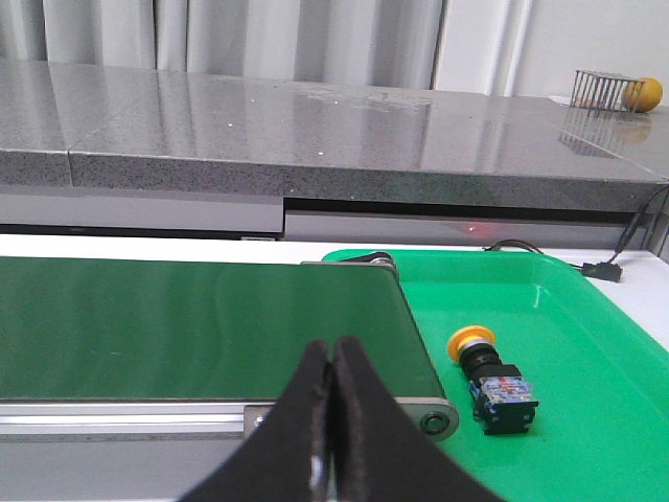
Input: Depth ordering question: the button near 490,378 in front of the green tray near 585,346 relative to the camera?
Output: yes
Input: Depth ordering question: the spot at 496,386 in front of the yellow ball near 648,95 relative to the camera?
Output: yes
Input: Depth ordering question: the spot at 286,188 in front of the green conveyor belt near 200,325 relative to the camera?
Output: no
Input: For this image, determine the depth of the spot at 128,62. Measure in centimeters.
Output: 105.2 cm
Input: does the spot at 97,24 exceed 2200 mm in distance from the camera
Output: no
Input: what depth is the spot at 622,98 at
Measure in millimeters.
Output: 1085 mm
